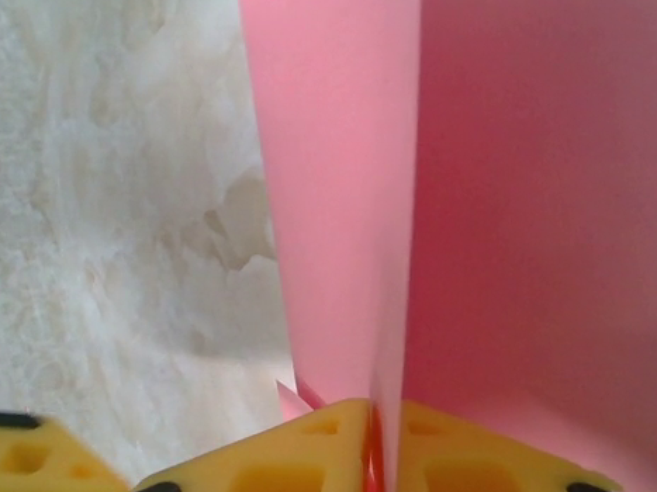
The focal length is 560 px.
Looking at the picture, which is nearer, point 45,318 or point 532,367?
point 532,367

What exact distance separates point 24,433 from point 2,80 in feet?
0.941

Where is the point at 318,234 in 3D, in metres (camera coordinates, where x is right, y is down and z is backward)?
(-0.002, -0.003, -0.142)

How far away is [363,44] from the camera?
118mm

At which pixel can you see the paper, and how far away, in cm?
[486,182], 10.0 cm

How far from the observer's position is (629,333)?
86 mm

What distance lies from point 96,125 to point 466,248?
19.5 cm

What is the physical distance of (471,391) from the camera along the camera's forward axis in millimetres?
111

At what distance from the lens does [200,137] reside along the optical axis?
0.179m

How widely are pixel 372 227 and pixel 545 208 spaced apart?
0.142 ft

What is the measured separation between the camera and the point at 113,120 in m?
0.230

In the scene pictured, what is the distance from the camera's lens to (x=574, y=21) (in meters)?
0.083

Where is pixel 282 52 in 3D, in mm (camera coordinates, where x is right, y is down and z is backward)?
(-12, -49, -140)

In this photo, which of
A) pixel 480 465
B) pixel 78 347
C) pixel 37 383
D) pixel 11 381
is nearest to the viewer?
pixel 480 465

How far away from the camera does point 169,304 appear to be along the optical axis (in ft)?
0.713

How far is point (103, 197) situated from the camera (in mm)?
252

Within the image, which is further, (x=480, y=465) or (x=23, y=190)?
(x=23, y=190)

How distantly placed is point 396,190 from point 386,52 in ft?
0.096
